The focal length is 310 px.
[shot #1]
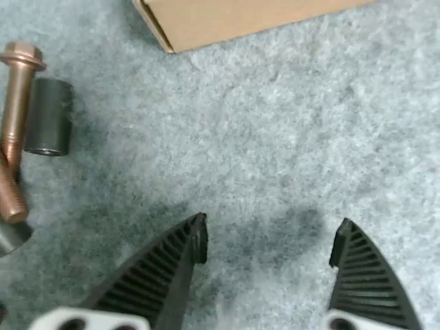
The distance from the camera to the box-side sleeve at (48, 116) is 5.6 in.
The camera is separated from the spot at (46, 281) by 5.7 in.
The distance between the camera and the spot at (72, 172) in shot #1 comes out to 5.9 in.
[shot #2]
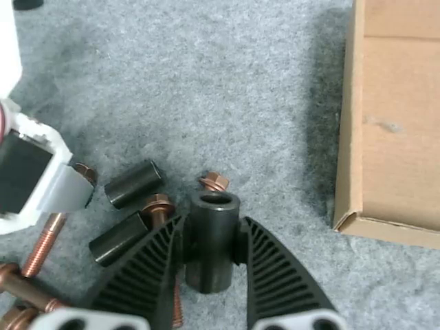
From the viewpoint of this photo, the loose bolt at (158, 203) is 7.2 in away.
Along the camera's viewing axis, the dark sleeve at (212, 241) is 4.8 in out.
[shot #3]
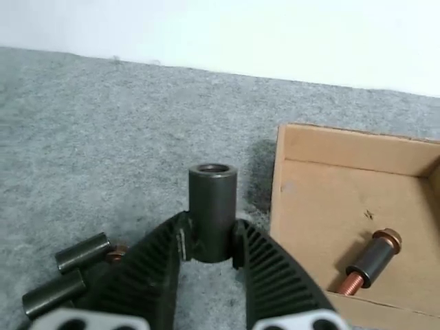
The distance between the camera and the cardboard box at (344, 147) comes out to 11.4 in.
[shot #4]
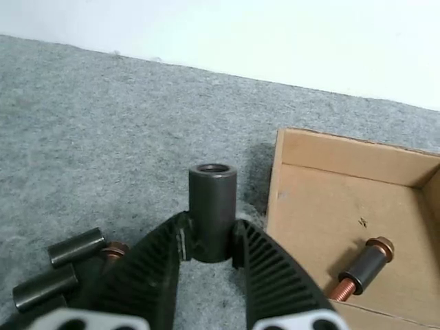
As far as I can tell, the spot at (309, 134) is 11.2 in from the camera.
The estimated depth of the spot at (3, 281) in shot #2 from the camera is 7.1 in.
